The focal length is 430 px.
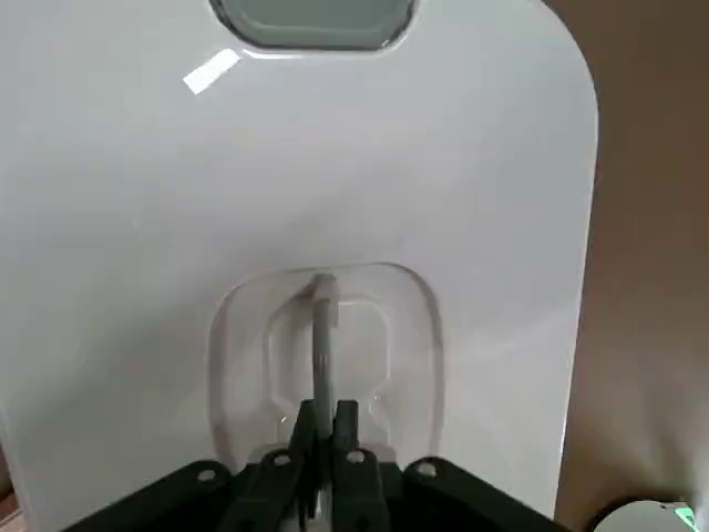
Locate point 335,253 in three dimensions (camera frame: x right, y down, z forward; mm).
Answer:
(-8, -6, 163)

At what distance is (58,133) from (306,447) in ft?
0.406

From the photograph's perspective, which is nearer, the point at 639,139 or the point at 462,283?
the point at 462,283

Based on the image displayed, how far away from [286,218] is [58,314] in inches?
3.29

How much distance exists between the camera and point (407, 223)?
0.165 metres

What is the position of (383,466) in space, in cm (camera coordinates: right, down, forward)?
(0.7, 5.3, 11.4)

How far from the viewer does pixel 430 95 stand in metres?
0.154

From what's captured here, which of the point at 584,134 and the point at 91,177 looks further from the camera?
the point at 584,134

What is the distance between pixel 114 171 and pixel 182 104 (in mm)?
31

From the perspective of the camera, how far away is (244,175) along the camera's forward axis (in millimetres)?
147

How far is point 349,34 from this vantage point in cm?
14.6

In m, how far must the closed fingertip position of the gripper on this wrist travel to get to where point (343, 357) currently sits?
0.024

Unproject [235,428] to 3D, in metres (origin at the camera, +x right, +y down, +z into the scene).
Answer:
(-0.048, 0.064, 0.170)

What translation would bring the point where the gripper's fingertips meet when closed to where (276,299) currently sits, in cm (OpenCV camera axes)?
(-2.1, -4.3, 0.7)

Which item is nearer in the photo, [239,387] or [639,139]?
[239,387]

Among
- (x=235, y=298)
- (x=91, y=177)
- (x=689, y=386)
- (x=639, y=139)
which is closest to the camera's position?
(x=91, y=177)

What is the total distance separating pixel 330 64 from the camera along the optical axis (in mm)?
146

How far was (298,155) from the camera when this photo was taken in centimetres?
14.9

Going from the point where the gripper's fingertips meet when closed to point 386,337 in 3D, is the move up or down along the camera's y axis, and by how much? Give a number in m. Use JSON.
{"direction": "up", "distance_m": 0.026}

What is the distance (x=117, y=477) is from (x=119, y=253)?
0.287 ft

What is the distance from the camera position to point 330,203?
0.156 meters

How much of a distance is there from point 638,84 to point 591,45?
58 mm

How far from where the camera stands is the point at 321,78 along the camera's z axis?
0.478 feet

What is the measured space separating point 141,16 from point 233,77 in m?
0.033

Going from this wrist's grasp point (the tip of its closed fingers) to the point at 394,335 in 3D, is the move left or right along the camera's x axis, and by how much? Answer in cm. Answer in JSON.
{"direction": "right", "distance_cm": 2.4}

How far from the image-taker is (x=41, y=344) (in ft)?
0.477

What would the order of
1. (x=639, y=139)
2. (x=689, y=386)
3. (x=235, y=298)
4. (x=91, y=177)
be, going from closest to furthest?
(x=91, y=177)
(x=235, y=298)
(x=639, y=139)
(x=689, y=386)
